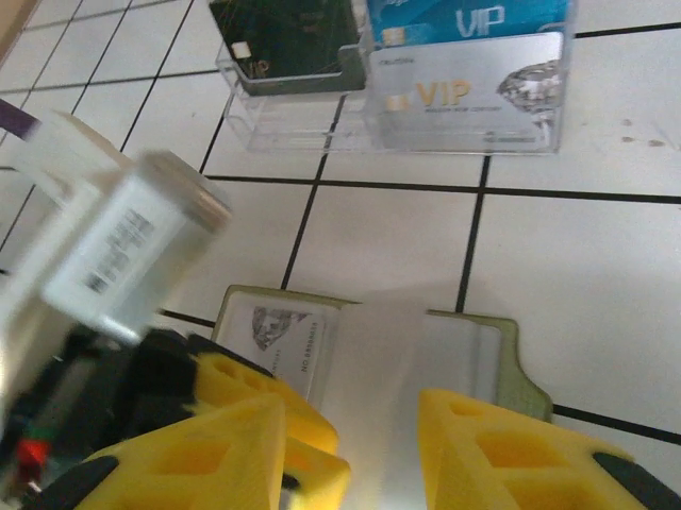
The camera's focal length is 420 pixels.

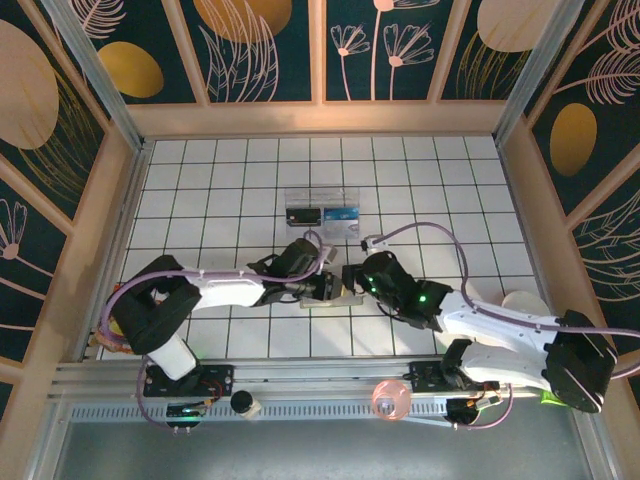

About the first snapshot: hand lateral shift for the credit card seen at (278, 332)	Left 1.4in.
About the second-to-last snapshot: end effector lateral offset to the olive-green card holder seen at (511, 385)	Right 2.8in.
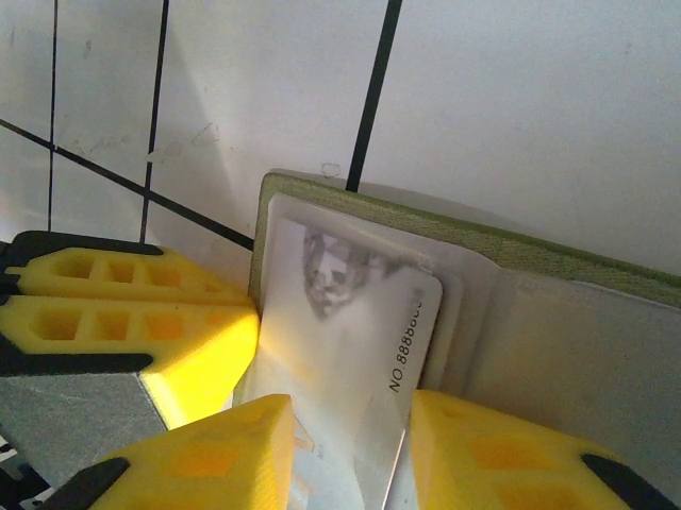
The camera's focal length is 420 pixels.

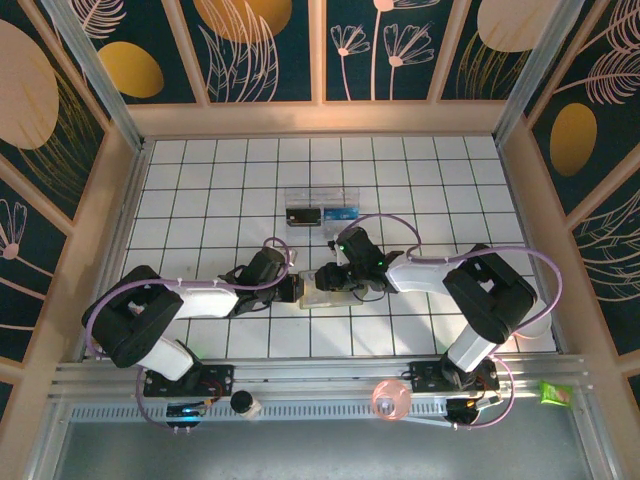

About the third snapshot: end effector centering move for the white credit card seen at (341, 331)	Left 0.1in, up 0.3in.
